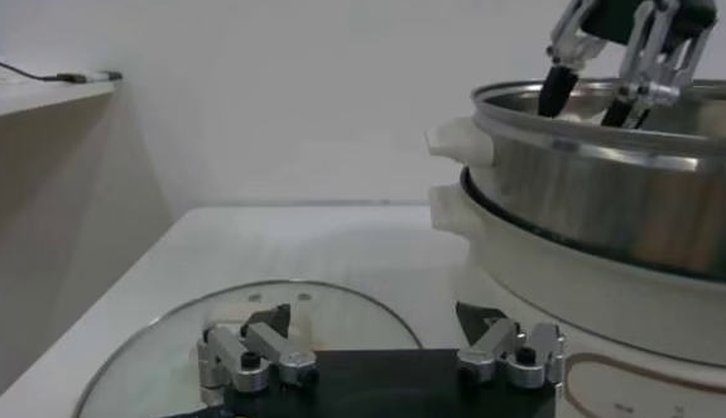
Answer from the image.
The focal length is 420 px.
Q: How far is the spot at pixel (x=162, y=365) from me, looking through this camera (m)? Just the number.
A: 0.361
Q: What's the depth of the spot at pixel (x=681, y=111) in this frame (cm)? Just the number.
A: 41.0
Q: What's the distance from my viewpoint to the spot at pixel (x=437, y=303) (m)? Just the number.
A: 0.446
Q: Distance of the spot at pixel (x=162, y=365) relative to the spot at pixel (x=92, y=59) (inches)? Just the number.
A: 20.1
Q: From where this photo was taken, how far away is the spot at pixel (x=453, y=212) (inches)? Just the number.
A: 13.2
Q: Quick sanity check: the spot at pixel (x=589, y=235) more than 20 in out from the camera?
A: No.
